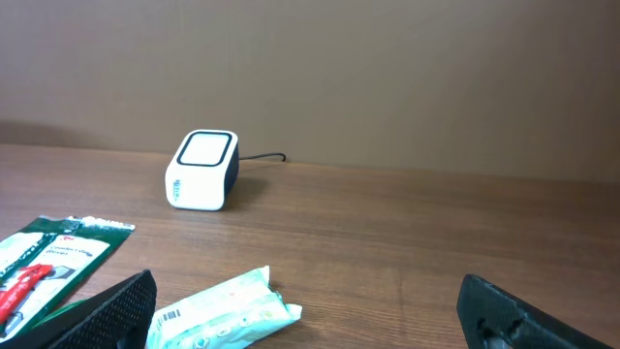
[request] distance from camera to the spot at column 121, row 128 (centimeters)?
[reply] Somewhere near 66 cm.
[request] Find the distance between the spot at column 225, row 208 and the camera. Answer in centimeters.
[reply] The spot at column 225, row 208 sits about 47 cm away.
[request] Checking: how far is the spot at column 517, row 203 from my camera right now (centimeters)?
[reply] The spot at column 517, row 203 sits about 51 cm away.
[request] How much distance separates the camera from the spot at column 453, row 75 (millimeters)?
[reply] Maybe 539 mm.
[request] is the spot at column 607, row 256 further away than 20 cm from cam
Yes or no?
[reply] Yes
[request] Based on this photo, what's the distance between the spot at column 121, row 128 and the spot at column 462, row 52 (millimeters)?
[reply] Looks like 673 mm.
